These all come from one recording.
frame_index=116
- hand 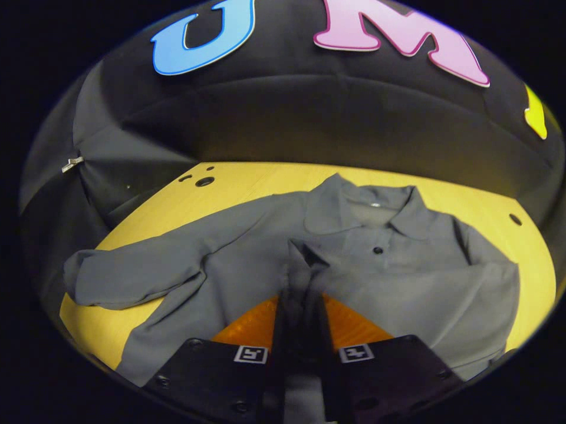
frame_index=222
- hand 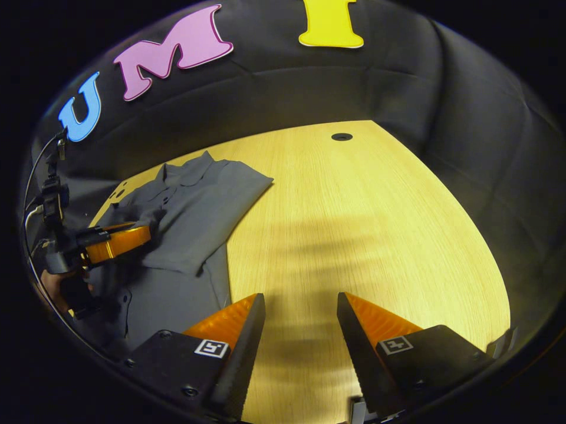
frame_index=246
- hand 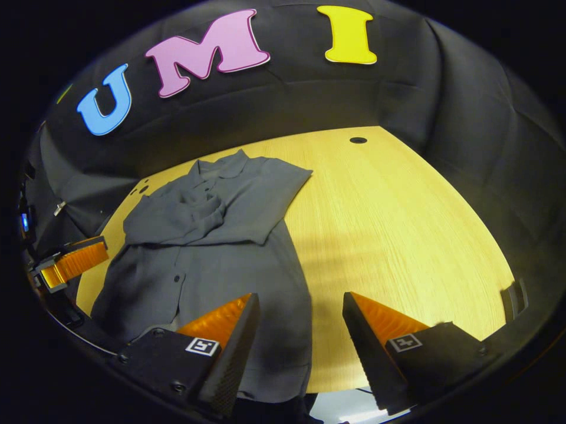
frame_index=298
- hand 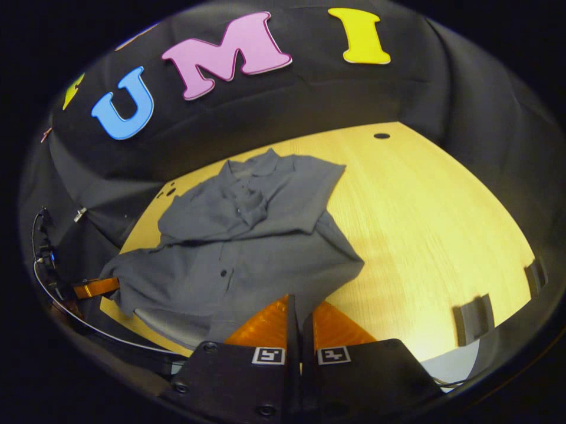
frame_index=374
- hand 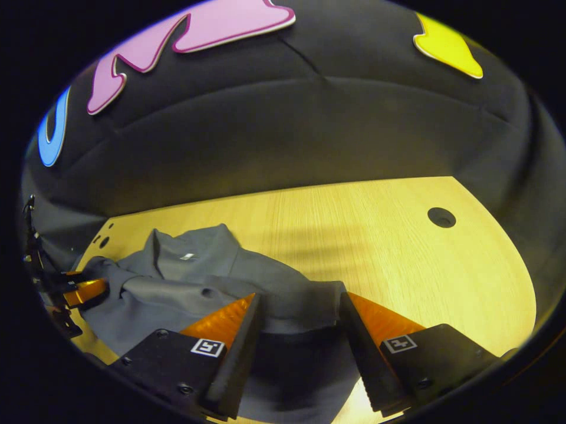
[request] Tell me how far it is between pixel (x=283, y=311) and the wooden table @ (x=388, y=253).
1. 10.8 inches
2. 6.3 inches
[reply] 2. 6.3 inches
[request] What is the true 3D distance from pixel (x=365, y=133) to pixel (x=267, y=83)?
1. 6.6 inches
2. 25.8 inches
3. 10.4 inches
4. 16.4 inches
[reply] 1. 6.6 inches
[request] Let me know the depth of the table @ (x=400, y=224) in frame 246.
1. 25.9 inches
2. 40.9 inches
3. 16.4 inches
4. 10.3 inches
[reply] 4. 10.3 inches
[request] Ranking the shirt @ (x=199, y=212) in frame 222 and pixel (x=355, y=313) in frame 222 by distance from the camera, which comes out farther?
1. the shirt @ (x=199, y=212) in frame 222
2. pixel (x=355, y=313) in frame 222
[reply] 1. the shirt @ (x=199, y=212) in frame 222
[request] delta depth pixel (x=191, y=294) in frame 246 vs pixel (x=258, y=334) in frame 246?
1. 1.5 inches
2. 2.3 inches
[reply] 2. 2.3 inches
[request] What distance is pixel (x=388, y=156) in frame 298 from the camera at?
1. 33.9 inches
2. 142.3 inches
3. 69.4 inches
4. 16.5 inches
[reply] 4. 16.5 inches
